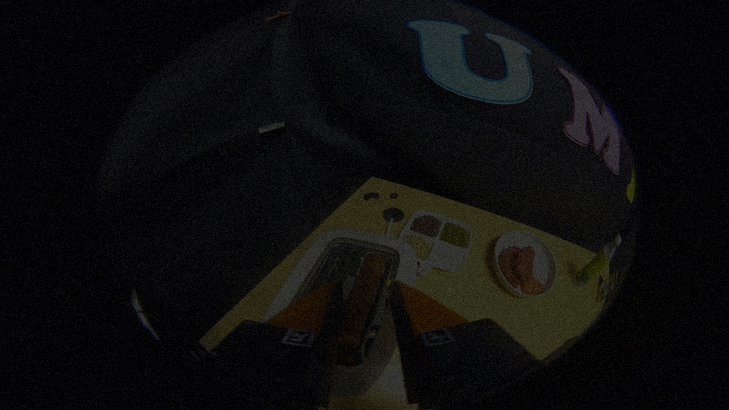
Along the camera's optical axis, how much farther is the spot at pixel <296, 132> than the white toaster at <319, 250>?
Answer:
The spot at pixel <296, 132> is 0.407 m farther back.
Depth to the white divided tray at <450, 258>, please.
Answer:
Around 0.344 m.
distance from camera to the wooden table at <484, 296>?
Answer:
Approximately 0.279 m.
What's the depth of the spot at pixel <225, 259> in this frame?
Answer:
0.541 m or so.
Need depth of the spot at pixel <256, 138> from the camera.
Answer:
It's 0.518 m away.
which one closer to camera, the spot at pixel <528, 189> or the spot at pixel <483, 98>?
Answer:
The spot at pixel <483, 98> is closest.
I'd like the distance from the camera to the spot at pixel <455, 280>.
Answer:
Close to 0.317 m.
